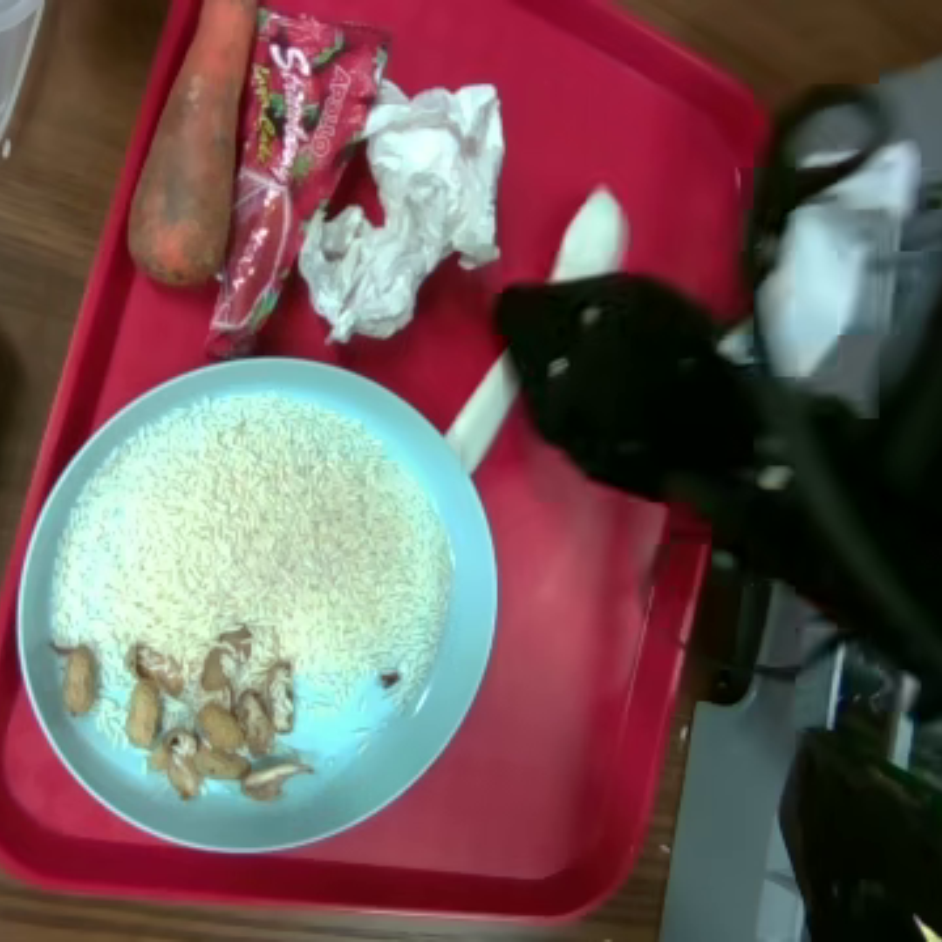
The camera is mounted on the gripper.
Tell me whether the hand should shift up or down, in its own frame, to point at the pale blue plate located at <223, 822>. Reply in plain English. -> In the end effector's frame, pointing straight at the pale blue plate located at <223, 822> requires the gripper to move down.
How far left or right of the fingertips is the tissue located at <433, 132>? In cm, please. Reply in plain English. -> Measured sideways from the fingers, the position of the tissue located at <433, 132> is 2.0 centimeters to the right.
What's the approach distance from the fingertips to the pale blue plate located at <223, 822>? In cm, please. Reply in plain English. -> Along the gripper's pointing direction, the pale blue plate located at <223, 822> lies ahead of the fingertips by 15.8 centimeters.
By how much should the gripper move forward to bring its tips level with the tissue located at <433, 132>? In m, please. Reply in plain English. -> Projected onto the approach axis, the distance from the fingertips to the tissue located at <433, 132> comes to 0.273 meters.
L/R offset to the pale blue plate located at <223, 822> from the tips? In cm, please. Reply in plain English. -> For the fingers to line up with the pale blue plate located at <223, 822>, the hand should shift 5.9 centimeters to the left.
